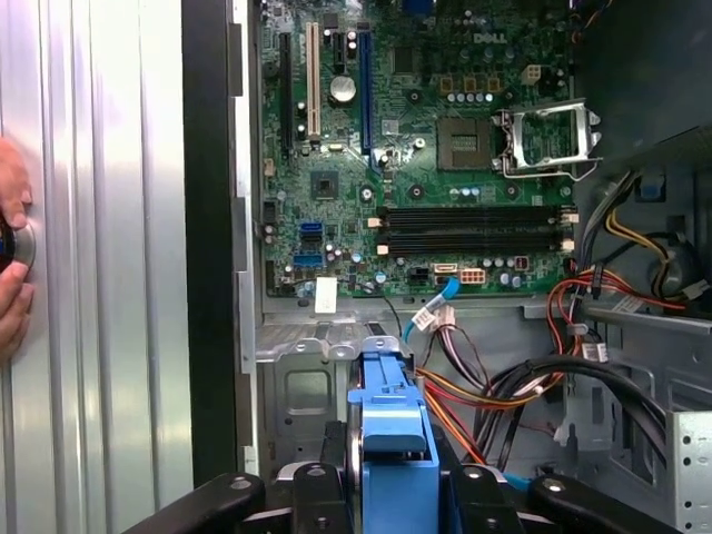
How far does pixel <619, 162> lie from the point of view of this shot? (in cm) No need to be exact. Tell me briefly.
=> The z-distance from the camera to pixel <619, 162> is 31 cm.
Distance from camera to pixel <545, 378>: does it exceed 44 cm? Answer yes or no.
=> No
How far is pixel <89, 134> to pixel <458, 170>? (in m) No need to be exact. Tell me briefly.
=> The straight-line distance between pixel <89, 134> and pixel <458, 170> is 0.30 m.
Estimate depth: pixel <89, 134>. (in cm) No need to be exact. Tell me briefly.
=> From the lens, pixel <89, 134> is about 35 cm away.
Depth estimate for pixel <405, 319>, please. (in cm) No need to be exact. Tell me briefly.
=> Pixel <405, 319> appears at a camera distance of 35 cm.
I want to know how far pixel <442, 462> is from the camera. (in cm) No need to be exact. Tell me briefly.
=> Along the camera's viewing axis, pixel <442, 462> is 12 cm out.
